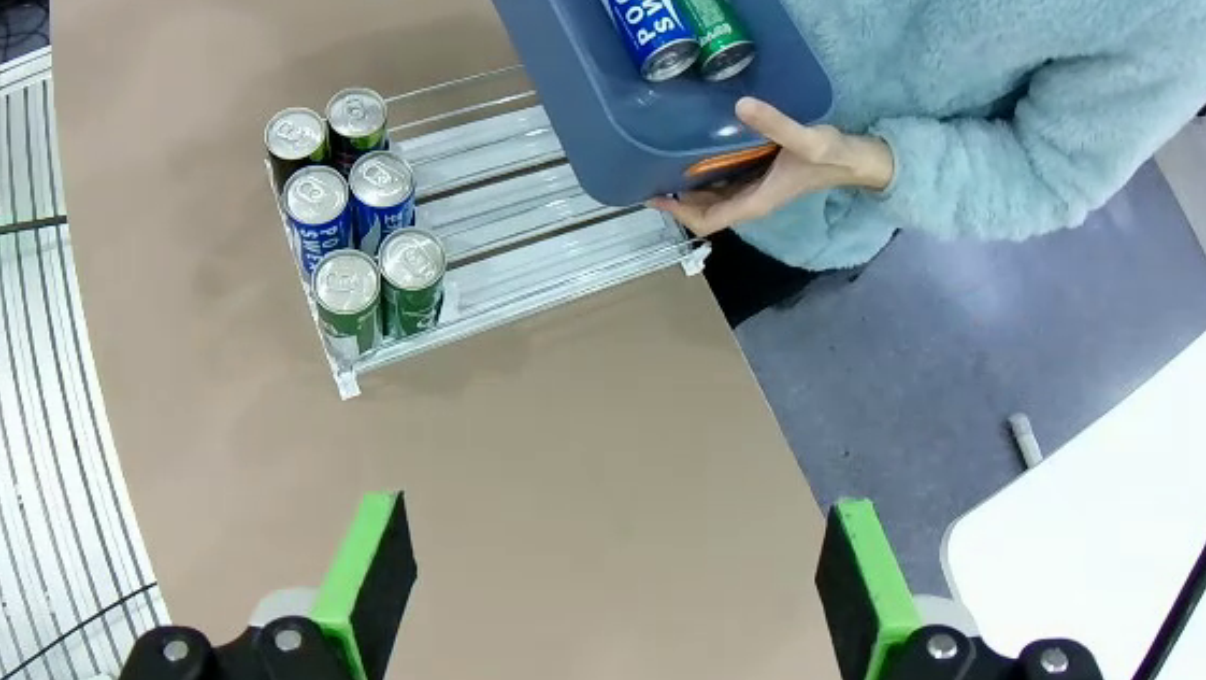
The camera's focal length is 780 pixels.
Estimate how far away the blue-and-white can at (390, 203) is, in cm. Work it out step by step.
Real span ~ 4.6 cm
Opposite edges: (355, 203), (413, 203)
Span in the image = 413 - 355 = 58 px
Depth = focal length * real span / span in the image = 780 * 4.6 / 58 = 61.9 cm
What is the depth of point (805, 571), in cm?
70.1
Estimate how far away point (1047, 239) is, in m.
2.199
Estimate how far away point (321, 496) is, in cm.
62.3
